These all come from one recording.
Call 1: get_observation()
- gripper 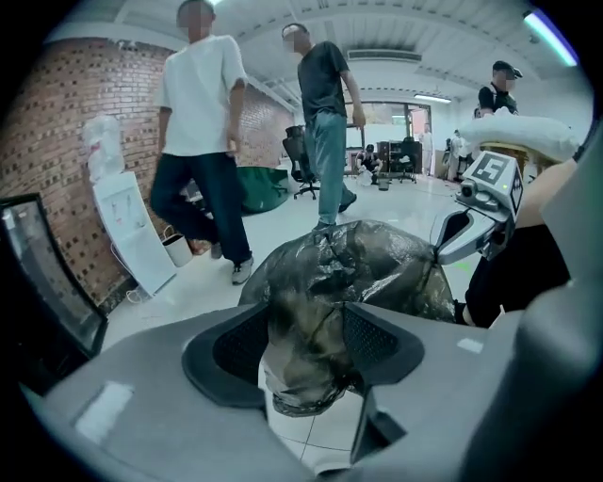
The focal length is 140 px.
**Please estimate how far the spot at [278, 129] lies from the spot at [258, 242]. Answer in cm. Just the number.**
352

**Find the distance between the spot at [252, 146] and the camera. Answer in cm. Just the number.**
236

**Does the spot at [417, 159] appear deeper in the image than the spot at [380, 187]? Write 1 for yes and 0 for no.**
1

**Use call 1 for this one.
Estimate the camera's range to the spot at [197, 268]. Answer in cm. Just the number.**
95

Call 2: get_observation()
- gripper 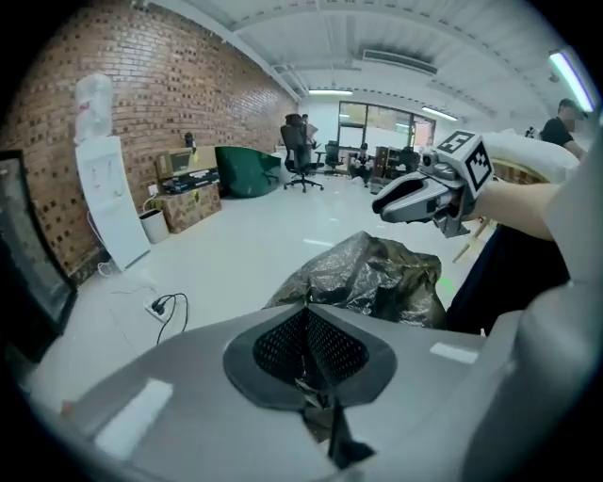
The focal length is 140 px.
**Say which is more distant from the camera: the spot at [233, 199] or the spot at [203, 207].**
spot at [233, 199]

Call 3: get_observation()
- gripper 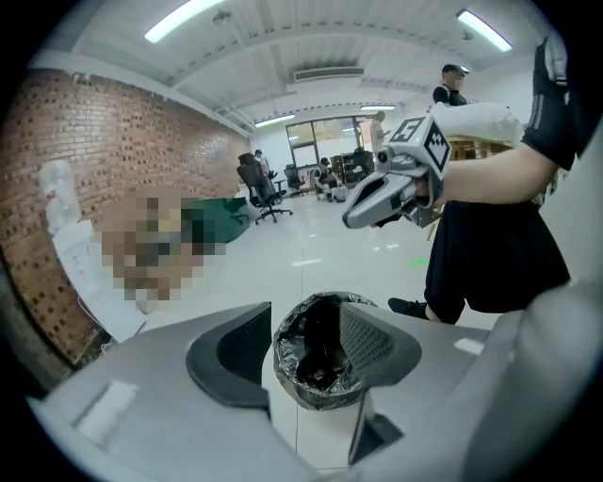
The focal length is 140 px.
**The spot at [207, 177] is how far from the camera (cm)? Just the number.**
224

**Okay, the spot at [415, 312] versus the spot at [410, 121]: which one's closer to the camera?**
spot at [410, 121]

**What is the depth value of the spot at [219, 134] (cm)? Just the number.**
260

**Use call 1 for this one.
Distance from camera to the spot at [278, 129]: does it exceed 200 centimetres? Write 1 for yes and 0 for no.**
1

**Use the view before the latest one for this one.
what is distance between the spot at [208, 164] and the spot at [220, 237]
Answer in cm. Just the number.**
84

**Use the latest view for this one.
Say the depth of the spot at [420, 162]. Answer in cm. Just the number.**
14

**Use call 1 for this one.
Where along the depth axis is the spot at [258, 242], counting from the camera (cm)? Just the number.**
122

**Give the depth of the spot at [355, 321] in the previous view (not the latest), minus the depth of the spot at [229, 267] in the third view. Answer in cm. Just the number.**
-115

